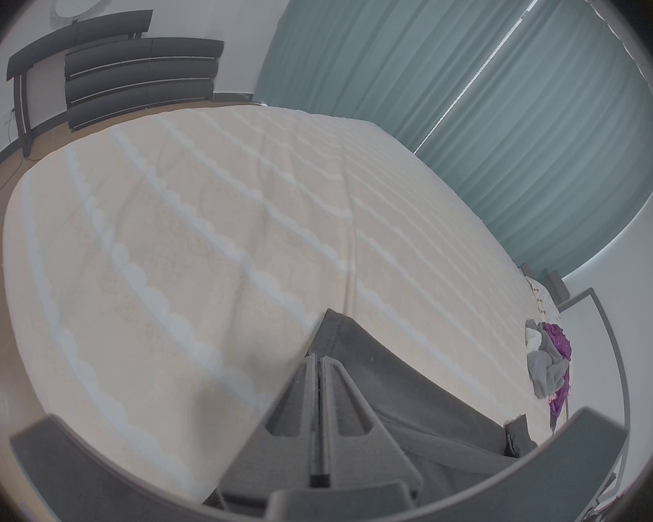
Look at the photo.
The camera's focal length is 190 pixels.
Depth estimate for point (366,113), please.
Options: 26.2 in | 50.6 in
50.6 in
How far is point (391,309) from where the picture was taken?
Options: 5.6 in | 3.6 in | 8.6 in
8.6 in
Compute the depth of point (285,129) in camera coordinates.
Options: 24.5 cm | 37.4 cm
37.4 cm
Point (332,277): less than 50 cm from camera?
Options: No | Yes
Yes
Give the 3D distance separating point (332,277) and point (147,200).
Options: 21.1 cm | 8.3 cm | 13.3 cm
21.1 cm
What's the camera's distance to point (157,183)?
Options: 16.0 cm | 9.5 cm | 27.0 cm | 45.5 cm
16.0 cm
